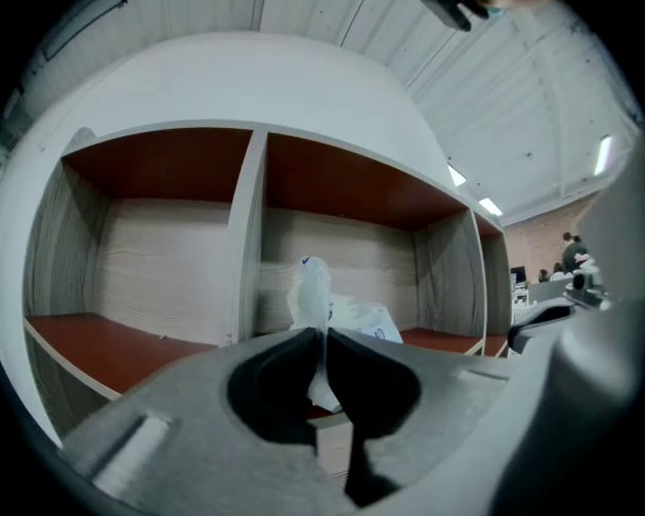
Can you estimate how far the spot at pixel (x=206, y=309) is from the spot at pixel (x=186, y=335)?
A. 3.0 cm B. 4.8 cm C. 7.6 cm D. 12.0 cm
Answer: B. 4.8 cm
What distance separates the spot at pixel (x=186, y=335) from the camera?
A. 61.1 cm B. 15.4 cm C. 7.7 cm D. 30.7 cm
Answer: B. 15.4 cm
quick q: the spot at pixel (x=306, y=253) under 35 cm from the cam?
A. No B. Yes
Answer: B. Yes
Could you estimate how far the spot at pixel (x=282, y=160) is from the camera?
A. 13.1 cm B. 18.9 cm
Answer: A. 13.1 cm
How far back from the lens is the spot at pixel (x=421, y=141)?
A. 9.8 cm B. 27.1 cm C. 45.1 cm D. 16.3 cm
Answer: C. 45.1 cm
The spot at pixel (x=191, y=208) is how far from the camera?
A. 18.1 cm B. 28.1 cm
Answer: A. 18.1 cm
